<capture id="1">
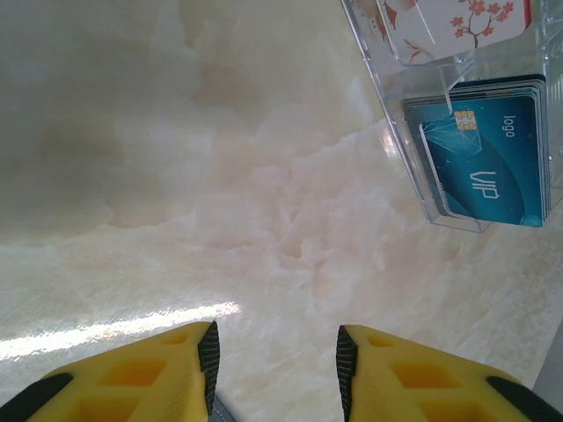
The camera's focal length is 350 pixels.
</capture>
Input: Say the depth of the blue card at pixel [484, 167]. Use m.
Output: 0.173 m.
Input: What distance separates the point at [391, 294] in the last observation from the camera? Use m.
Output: 0.224 m.
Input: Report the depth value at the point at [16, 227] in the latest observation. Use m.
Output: 0.100 m.
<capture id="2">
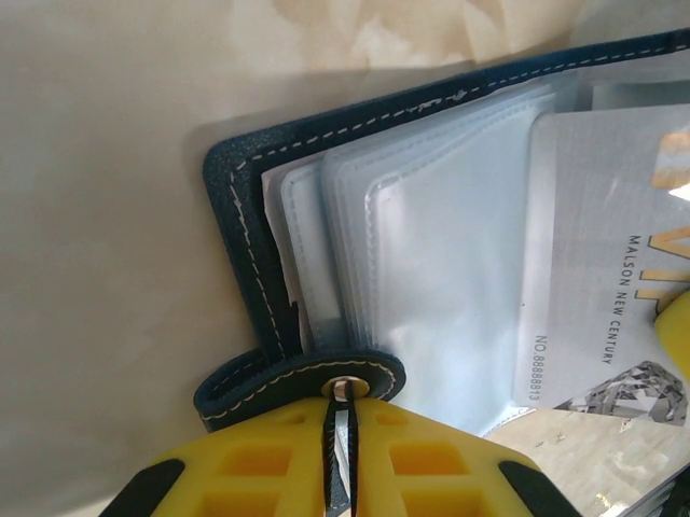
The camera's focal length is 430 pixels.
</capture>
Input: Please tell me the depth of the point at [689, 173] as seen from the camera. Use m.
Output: 0.082 m.
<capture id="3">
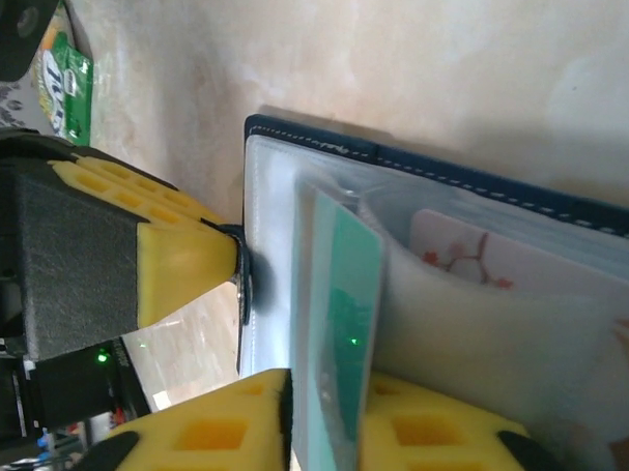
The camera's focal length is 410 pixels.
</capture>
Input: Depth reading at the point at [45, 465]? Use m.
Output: 2.677 m.
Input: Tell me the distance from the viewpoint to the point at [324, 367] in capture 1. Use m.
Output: 0.208 m.
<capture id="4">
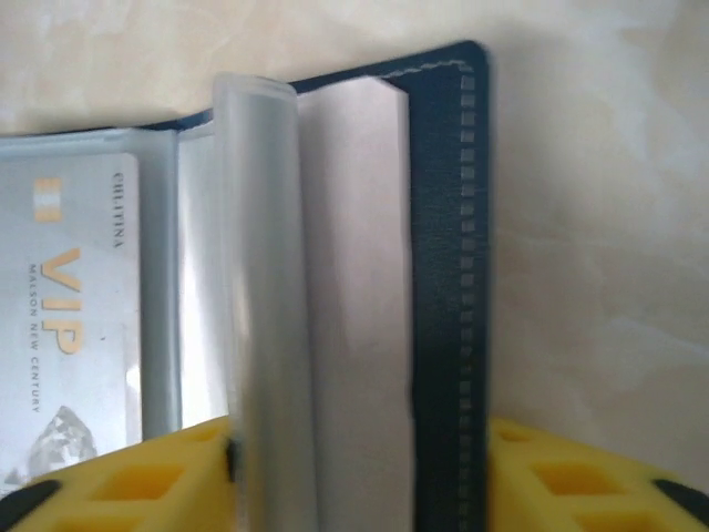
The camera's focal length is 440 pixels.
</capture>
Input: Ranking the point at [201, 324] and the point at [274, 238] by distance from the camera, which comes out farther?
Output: The point at [201, 324].
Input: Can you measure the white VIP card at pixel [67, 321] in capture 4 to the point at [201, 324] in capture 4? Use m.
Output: 0.037 m.
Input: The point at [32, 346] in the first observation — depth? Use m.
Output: 0.113 m.
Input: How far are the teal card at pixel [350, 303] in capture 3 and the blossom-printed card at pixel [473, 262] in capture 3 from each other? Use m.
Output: 0.024 m.
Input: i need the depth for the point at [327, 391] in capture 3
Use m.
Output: 0.087 m.
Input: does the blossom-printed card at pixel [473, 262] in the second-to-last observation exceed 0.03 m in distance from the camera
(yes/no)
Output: Yes.
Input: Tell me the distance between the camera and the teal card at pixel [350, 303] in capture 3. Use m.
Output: 0.080 m.
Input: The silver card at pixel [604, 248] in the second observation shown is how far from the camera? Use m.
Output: 0.093 m.
